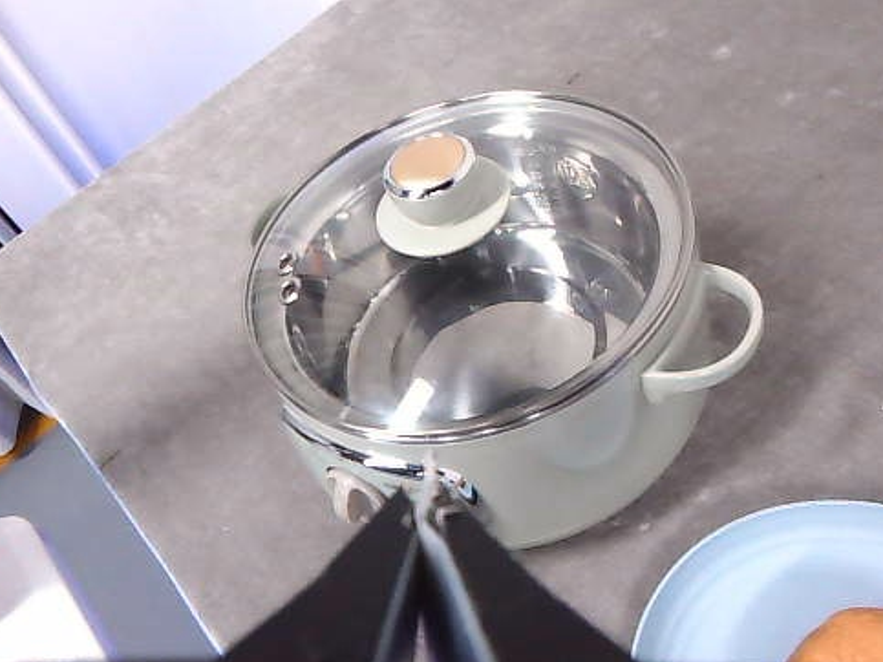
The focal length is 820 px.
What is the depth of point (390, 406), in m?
0.50
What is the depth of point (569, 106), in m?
0.47
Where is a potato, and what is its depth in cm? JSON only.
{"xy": [871, 650], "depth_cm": 33.5}
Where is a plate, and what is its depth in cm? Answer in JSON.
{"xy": [739, 611], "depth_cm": 40.3}
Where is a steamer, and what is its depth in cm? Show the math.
Pixel: (629, 412)
Edge pixels: (298, 443), (690, 197)
Apparent size = sqrt((690 - 298)**2 + (443 - 197)**2) = 463 px
Actual size ~ 22.8 cm
Distance = focal length * actual size / apparent size = 820 * 22.8 / 463 = 40.4 cm
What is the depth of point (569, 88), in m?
0.70
